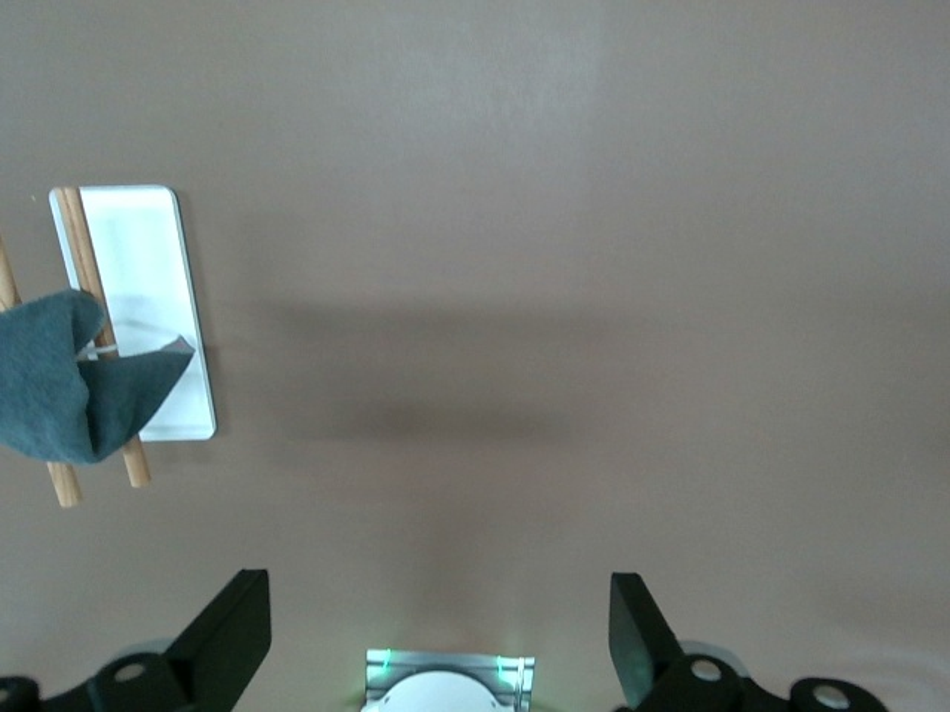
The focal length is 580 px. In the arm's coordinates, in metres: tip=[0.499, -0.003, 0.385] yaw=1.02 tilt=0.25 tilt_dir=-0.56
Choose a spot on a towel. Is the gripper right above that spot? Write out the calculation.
Towel: pixel (82, 393)
Going straight down, the gripper lands at: (468, 292)
Error right in the picture ~ -0.255 m
Error up in the picture ~ -0.028 m
Picture right, in the arm's axes = (cos(yaw), sin(yaw)) = (cos(1.02), sin(1.02)) = (0.523, 0.852)
Picture up, in the arm's axes = (-sin(yaw), cos(yaw)) = (-0.852, 0.523)
Move = error right * picture right + error up * picture up = -0.255 * (0.523, 0.852) + (-0.028) * (-0.852, 0.523) = (-0.110, -0.232) m
Target = tip + move = (0.499, -0.003) + (-0.110, -0.232) = (0.389, -0.235) m
Distance to move = sqrt((-0.110)**2 + (-0.232)**2) = 0.257 m
Lined up (within 0.02 m)? 0.257 >= 0.02, so no
